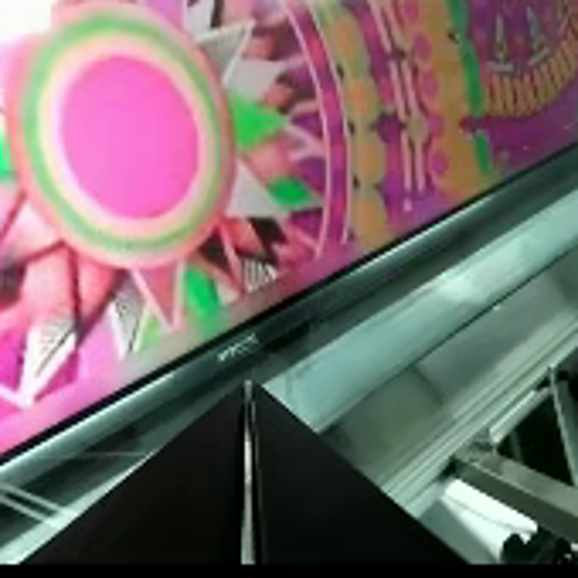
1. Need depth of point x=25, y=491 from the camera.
around 34.4 centimeters
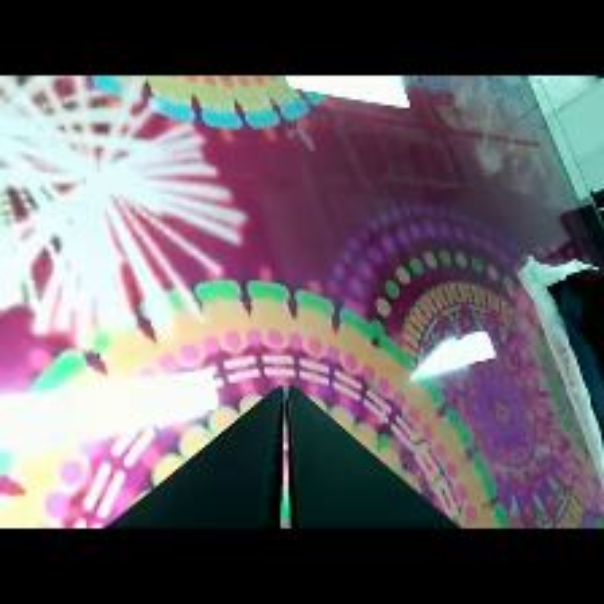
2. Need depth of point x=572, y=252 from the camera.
around 103.3 centimeters
